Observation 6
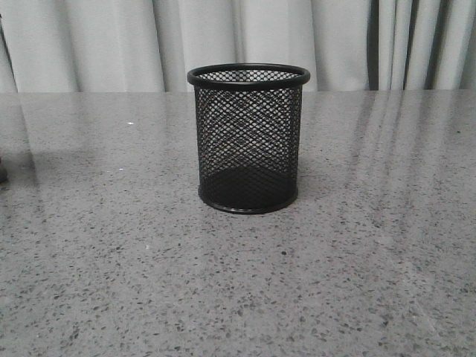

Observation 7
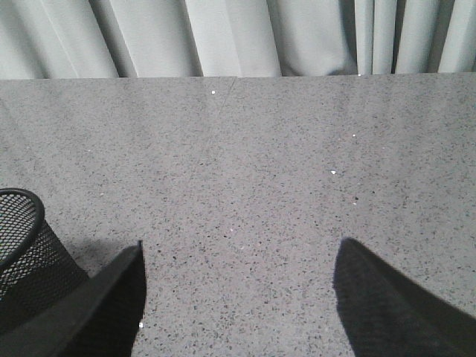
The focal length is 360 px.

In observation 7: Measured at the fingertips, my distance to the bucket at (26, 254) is 198 mm.
